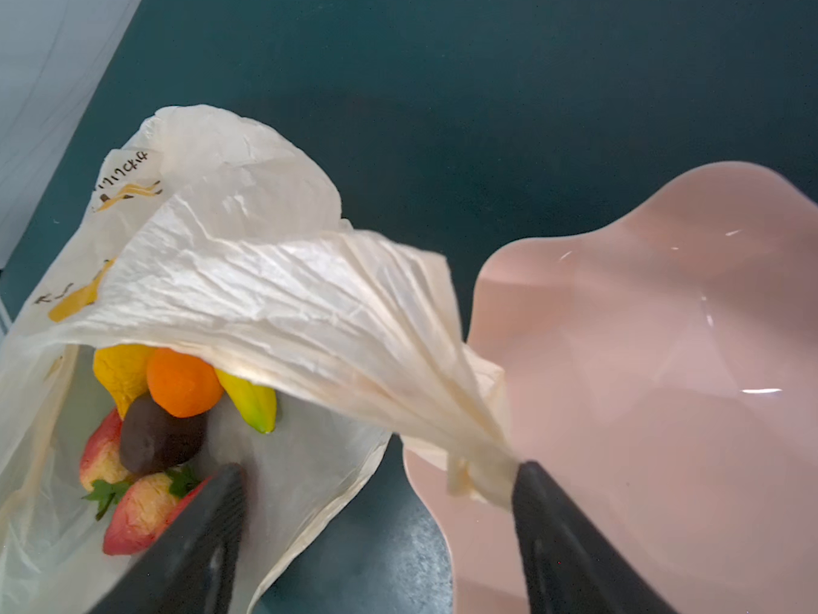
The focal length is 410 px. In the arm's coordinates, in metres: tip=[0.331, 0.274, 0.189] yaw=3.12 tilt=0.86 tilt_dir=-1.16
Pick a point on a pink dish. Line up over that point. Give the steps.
Pink dish: pixel (720, 345)
Where the gripper would land: (488, 435)
Error right in the picture ≈ 0.114 m
Error up in the picture ≈ 0.043 m
Picture right, in the arm's axes = (cos(yaw), sin(yaw)) = (cos(3.12), sin(3.12)) = (-1.000, 0.022)
Picture up, in the arm's axes = (-sin(yaw), cos(yaw)) = (-0.022, -1.000)
Move = error right × picture right + error up × picture up = 0.114 × (-1.000, 0.022) + 0.043 × (-0.022, -1.000) = (-0.115, -0.040) m
Target = tip + move = (0.331, 0.274) + (-0.115, -0.040) = (0.216, 0.234) m
Length of the move = √((-0.115)² + (-0.040)²) = 0.122 m
Already lined up (within 0.02 m)? 0.122 ≥ 0.02, so no
